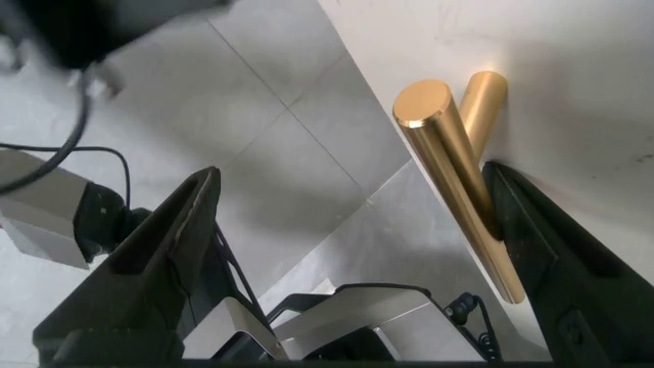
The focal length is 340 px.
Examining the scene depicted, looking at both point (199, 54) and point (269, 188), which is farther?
point (269, 188)

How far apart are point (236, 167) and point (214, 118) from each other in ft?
0.381

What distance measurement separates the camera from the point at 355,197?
85.0 centimetres

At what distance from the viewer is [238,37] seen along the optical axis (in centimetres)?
52.3

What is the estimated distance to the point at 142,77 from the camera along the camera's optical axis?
0.508 metres

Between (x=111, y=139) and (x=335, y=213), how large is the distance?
0.512 meters

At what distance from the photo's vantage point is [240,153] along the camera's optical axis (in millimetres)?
652

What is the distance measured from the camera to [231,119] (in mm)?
602

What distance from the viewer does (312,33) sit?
1.841ft

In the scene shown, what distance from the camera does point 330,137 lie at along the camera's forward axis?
2.321 feet

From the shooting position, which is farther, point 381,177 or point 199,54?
point 381,177

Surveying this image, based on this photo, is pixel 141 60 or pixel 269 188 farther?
pixel 269 188

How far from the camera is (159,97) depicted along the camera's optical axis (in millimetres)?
535

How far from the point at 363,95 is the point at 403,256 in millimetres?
413

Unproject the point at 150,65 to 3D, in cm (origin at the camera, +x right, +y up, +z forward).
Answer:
(-26.5, 17.8, 50.3)

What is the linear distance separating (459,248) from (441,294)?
0.112m

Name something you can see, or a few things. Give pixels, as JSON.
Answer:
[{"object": "handle", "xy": [456, 175]}]

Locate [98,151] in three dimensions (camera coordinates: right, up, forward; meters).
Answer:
(-0.383, 0.053, 0.559)
